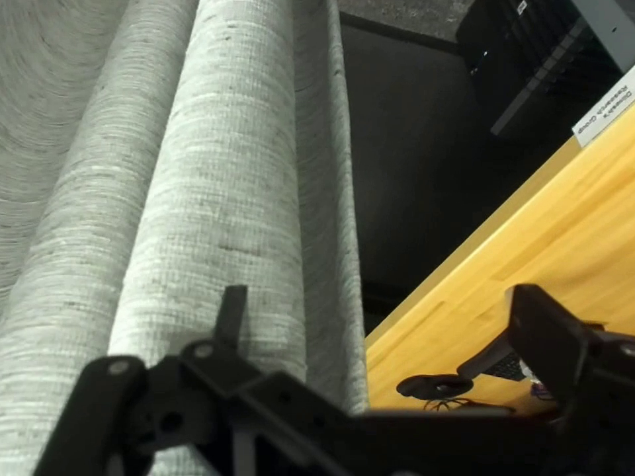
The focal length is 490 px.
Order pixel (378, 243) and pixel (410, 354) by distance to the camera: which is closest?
Pixel (410, 354)
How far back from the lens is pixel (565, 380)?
Roughly 0.13 meters
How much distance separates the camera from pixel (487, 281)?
Roughly 1.12 meters
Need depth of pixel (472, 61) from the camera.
Roughly 1.37 meters
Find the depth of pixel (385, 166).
Roughly 1.89 meters
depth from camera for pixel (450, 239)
Roughly 2.24 meters
